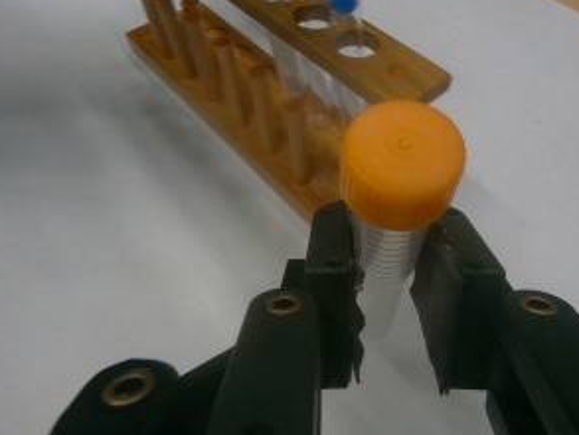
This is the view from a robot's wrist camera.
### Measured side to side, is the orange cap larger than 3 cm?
nope

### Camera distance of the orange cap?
5.7 cm

